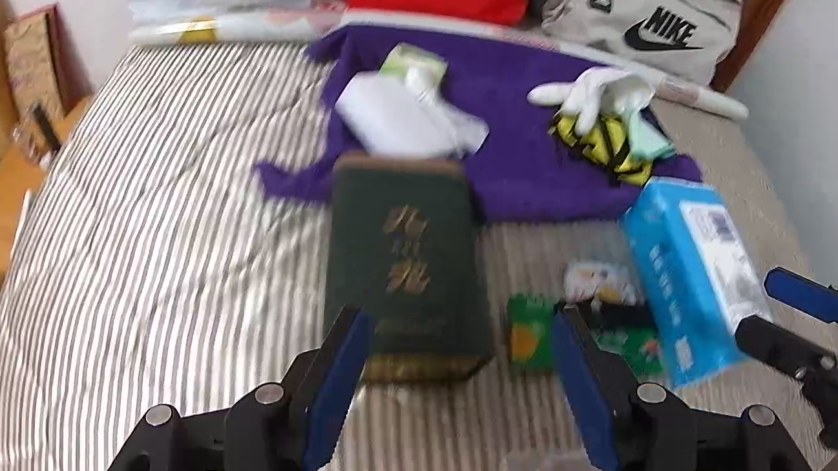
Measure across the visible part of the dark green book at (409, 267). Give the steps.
True size ~ 7.6 cm
Endpoints: (326, 269), (481, 267)
Size in the image = sqrt((481 - 326)**2 + (269 - 267)**2) = 155 px
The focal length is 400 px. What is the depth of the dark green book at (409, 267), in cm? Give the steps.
Distance from the camera = focal length * true size / size in the image = 400 * 7.6 / 155 = 19.6 cm
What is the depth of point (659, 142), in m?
0.340
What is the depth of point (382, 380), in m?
0.200
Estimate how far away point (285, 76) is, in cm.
34.4
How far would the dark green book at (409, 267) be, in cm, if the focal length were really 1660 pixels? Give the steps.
Distance from the camera = focal length * true size / size in the image = 1660 * 7.6 / 155 = 81.4 cm
